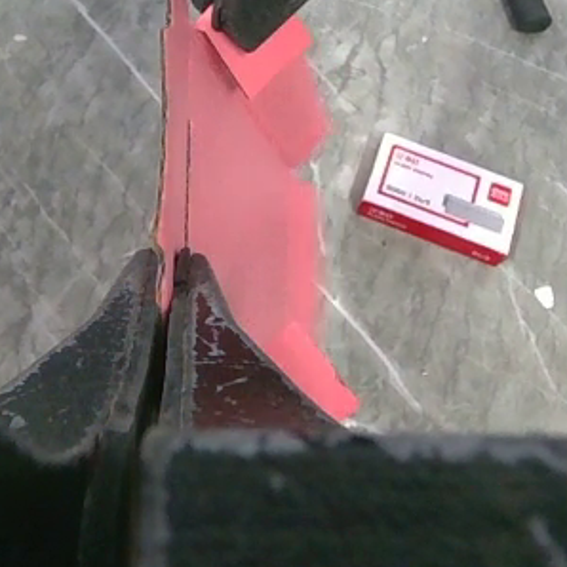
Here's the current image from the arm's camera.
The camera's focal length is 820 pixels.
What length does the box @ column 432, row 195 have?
Maybe 6.8 centimetres.

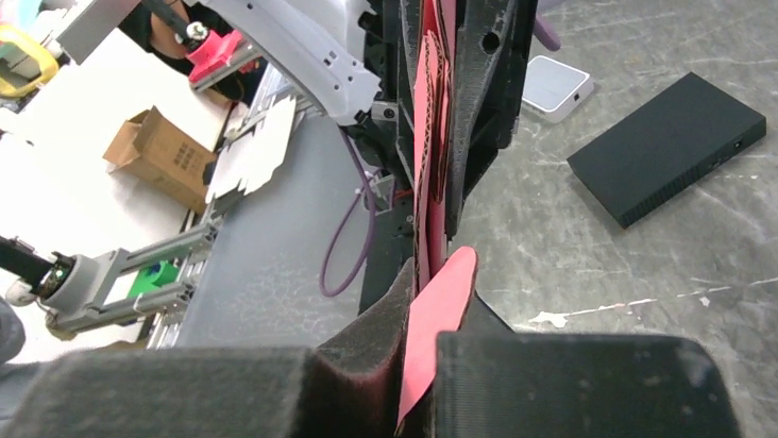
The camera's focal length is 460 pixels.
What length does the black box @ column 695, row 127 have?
Maybe 16.1 centimetres.

